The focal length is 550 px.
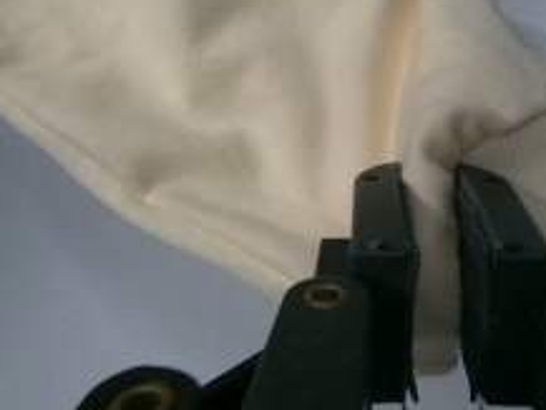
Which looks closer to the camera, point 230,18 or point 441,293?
point 441,293

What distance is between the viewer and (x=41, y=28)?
7.58 inches

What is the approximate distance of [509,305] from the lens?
6.9 cm

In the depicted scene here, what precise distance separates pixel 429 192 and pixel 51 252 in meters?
0.174

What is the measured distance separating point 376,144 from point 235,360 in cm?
8.5

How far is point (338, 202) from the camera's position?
124 millimetres

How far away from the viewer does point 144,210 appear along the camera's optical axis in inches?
6.14

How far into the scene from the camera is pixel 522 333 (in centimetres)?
6.9

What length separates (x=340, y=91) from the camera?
134mm

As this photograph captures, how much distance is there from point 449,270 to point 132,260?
14.2cm

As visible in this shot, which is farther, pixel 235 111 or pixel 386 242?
pixel 235 111

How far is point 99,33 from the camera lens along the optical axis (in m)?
0.183

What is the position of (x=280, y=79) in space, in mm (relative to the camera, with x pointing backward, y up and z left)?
(-149, 34, -3)

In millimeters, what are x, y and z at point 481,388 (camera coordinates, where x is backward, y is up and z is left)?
(-74, -26, -29)

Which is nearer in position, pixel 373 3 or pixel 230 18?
pixel 373 3

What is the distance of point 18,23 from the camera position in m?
0.195

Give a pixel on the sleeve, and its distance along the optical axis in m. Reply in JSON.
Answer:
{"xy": [217, 81], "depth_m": 0.159}

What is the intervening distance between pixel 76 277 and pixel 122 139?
72 mm
